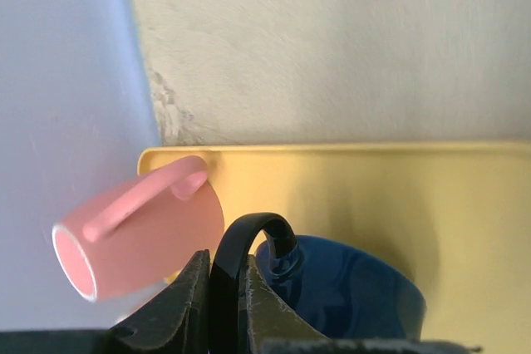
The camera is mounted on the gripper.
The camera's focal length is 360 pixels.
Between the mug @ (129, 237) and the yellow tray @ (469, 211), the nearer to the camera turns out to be the yellow tray.
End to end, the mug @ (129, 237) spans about 0.118 m.
